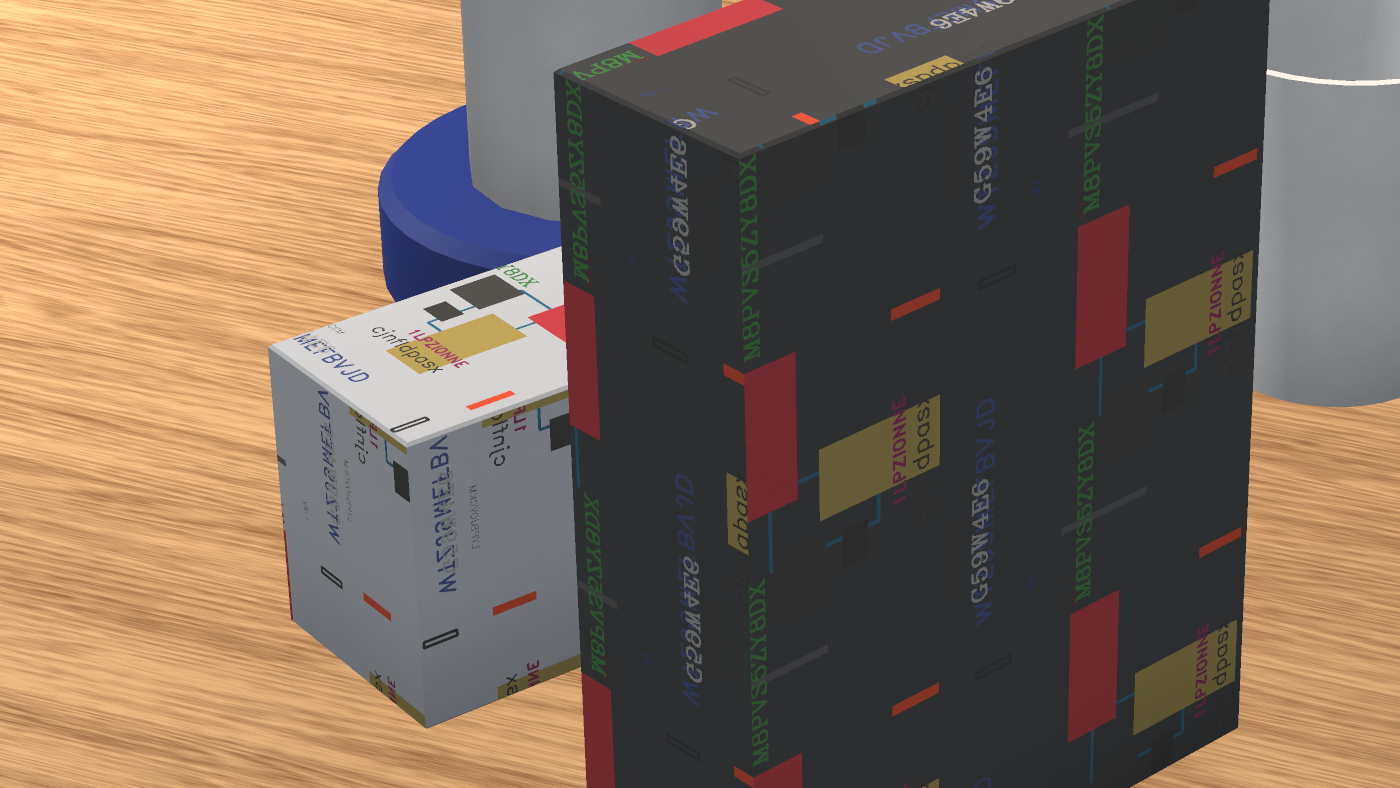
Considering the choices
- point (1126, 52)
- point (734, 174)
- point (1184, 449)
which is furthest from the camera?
point (1184, 449)

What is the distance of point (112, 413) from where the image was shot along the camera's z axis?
1175 millimetres

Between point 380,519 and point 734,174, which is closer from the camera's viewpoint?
point 734,174

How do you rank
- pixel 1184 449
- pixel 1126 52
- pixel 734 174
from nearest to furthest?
1. pixel 734 174
2. pixel 1126 52
3. pixel 1184 449

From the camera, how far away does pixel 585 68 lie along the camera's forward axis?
0.87m

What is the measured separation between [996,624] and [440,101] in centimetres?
46.4

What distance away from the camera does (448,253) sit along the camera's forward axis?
1.19 meters

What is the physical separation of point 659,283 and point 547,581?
0.18 metres

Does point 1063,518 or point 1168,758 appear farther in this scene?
point 1168,758

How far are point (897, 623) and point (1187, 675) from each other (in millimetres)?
110

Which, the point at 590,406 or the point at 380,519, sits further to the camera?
the point at 380,519

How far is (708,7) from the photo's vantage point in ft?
3.89

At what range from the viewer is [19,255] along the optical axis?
4.145 feet

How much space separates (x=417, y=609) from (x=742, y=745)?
137 millimetres

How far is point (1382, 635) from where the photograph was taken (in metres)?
1.05

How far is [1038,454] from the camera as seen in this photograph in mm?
928

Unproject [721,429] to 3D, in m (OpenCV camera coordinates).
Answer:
(0.004, 0.007, 0.867)

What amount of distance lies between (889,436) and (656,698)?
0.08 metres

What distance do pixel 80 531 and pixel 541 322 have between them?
0.516ft

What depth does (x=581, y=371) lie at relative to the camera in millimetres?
900

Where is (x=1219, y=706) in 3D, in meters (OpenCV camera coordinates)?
(0.126, 0.076, 1.010)

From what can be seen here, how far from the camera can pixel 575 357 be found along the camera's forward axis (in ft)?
2.95

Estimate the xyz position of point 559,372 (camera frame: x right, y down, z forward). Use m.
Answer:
(-0.034, -0.005, 1.019)
